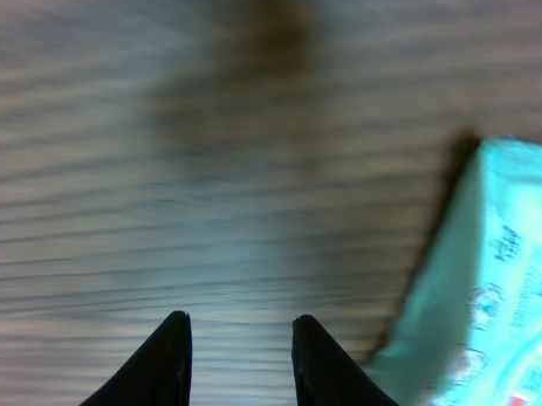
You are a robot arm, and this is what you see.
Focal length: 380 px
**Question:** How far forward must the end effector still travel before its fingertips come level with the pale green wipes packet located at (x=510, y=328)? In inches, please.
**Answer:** roughly 0.4 in

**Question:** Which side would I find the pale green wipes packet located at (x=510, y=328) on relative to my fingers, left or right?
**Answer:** right

